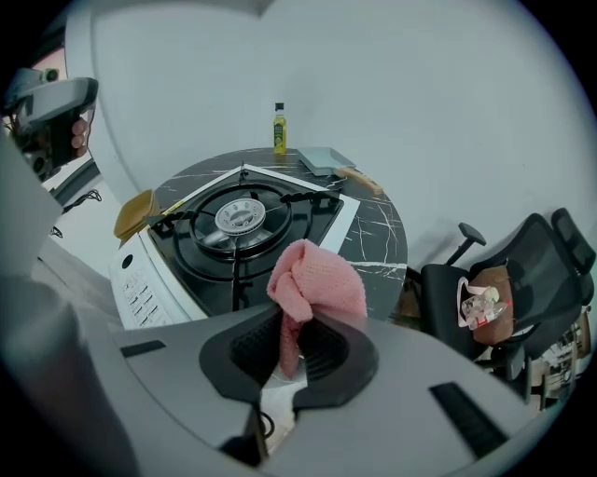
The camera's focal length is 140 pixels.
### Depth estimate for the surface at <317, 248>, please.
about 10.9 cm

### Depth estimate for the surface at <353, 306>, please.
about 9.9 cm

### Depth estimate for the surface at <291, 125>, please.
about 76.6 cm

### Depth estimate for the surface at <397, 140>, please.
about 50.9 cm

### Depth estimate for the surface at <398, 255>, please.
about 24.4 cm

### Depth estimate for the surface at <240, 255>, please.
about 13.4 cm

